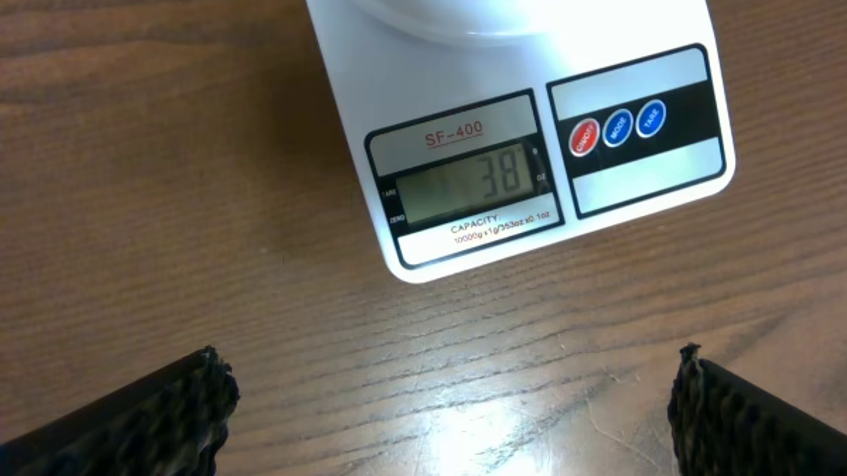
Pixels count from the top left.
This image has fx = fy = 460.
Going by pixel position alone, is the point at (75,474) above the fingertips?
no
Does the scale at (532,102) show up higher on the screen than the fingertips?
yes
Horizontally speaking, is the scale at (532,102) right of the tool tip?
yes
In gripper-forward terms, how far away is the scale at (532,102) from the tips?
10.8 cm
